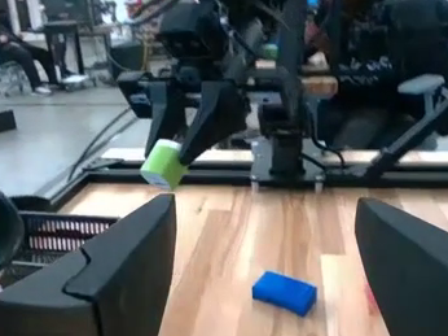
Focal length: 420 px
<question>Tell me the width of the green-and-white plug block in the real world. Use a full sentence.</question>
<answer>To grasp the green-and-white plug block, the gripper must open about 0.035 meters.</answer>
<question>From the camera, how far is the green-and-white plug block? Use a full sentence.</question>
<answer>The z-distance from the camera to the green-and-white plug block is 0.356 meters.</answer>
